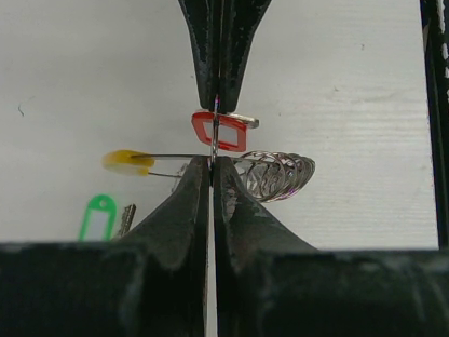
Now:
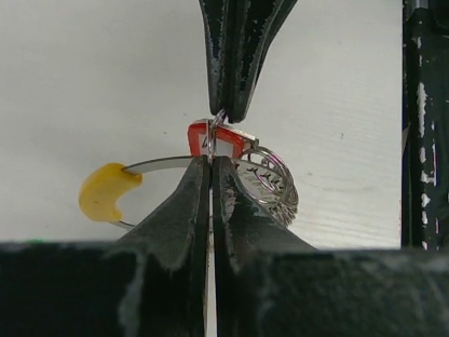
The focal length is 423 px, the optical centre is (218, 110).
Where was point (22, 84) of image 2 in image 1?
[47, 55]
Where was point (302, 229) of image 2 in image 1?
[336, 144]
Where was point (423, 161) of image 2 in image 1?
[446, 57]
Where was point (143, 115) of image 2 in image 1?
[167, 62]
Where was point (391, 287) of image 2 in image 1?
on the gripper
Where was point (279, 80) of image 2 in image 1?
[292, 1]
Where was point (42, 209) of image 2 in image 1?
[98, 167]
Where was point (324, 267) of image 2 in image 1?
on the gripper
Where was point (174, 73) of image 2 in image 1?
hidden
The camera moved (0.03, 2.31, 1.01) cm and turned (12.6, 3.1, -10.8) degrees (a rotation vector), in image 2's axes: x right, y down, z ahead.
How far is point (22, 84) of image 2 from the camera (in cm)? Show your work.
Match in image 1: (47, 55)
Lens distortion: small
With the camera's turn undone = (47, 55) rotated by (-12.6, -3.1, 10.8) degrees = (27, 114)
Parallax in y = 114 − 84 = 30 px
Pixels from centre = 114 − 110 = 4 px
Depth = (focal length × move down − pixels from centre × move ahead) ÷ parallax = (423 × 2.31 − 4 × 1.01) ÷ 30 = (977.13 − 4.04) ÷ 30 = 973.09 ÷ 30 = 32.4 cm
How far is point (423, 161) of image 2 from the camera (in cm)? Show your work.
Match in image 1: (446, 57)
Lens distortion: small
With the camera's turn undone = (446, 57) rotated by (-12.6, -3.1, 10.8) degrees = (416, 191)
Parallax in y = 191 − 161 = 30 px
Pixels from centre = 191 − 110 = 81 px
Depth = (focal length × move down − pixels from centre × move ahead) ÷ parallax = (423 × 2.31 − 81 × 1.01) ÷ 30 = (977.13 − 81.81) ÷ 30 = 895.32 ÷ 30 = 29.8 cm
